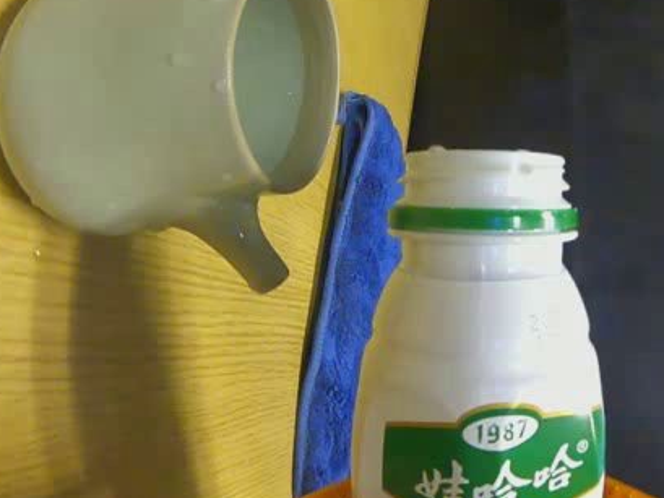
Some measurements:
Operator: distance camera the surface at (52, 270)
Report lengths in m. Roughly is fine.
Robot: About 0.15m
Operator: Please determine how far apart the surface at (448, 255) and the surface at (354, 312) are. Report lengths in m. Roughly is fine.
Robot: About 0.25m
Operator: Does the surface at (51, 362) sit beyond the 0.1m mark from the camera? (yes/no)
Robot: Yes
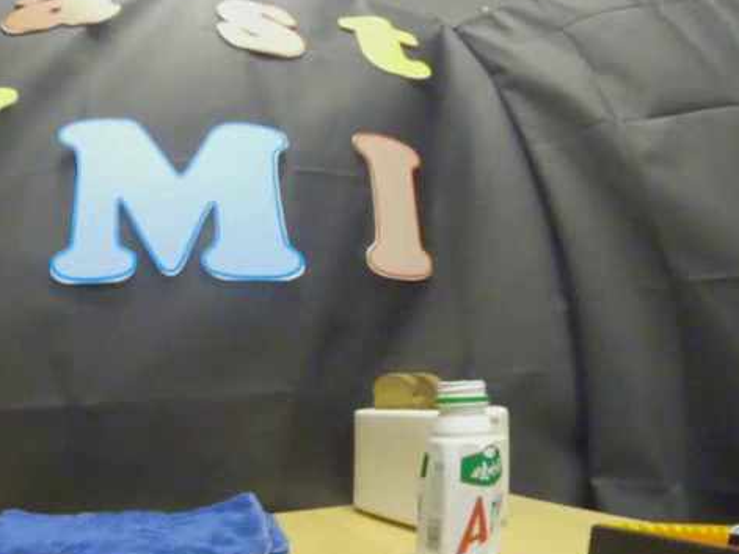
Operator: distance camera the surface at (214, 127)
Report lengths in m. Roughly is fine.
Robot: About 0.82m
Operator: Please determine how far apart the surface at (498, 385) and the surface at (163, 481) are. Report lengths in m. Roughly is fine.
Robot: About 0.61m
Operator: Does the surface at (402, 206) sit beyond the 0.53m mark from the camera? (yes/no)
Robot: Yes
